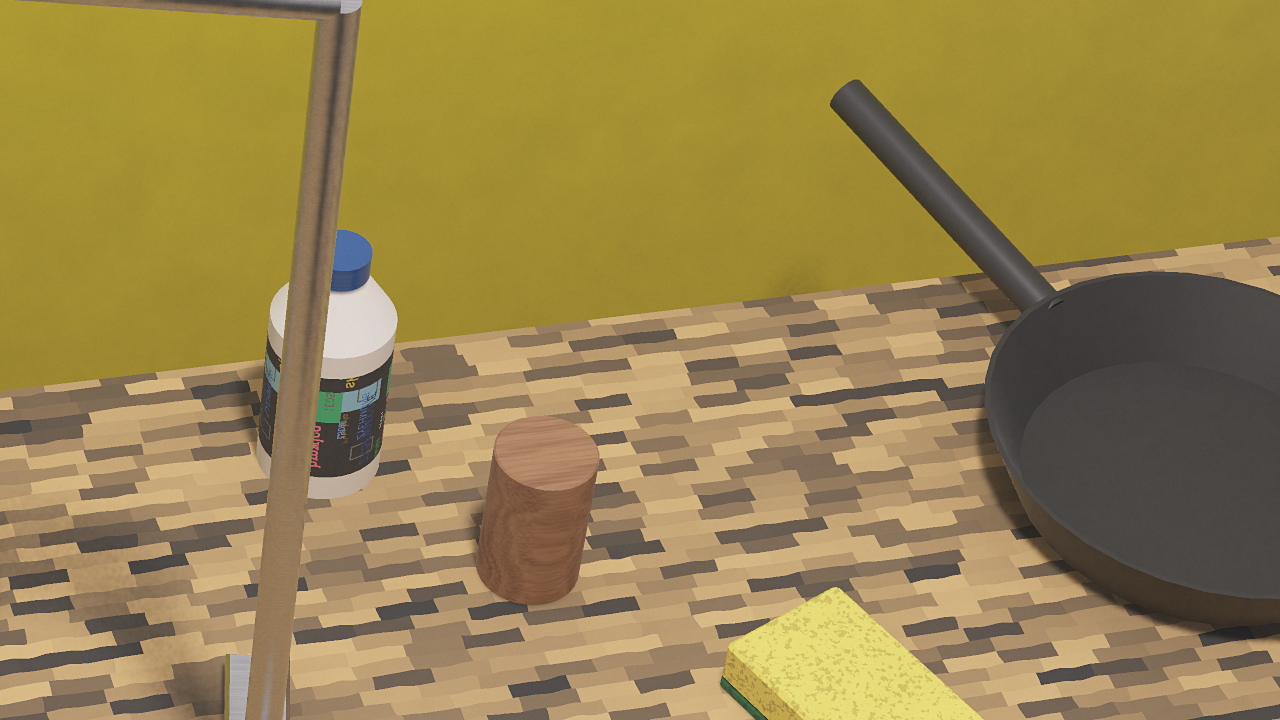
In this picture, how far from the camera is the cylinder near (537, 509)? Use feet. Just the number. 5.8
Am I right that the point at (349, 314) is closer to the camera than the point at (1065, 254), or not? yep
For this image, determine the depth of the bottle near (342, 375). Use feet. Just the number. 5.9
How far do you reckon the cylinder near (537, 509) is from the bottle near (342, 375)? Use feet. Just the number. 0.4
How far is the point at (590, 502) to the point at (349, 314)? Use feet. Just the number. 0.5
the camera and the point at (590, 502) less than 3 feet apart? nope
In this picture, how far from the camera is the point at (499, 524)? Use feet. Just the number. 5.9
